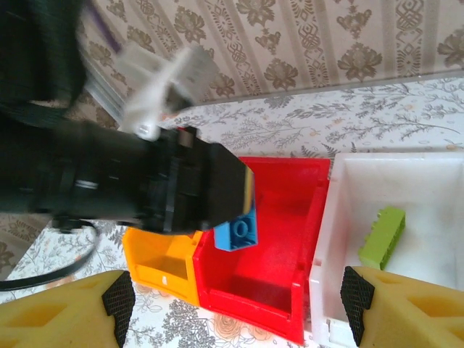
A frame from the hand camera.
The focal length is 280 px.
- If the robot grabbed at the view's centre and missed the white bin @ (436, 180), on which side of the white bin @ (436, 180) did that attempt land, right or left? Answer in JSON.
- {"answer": "left"}
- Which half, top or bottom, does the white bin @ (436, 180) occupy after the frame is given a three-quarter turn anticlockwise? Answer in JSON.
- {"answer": "bottom"}
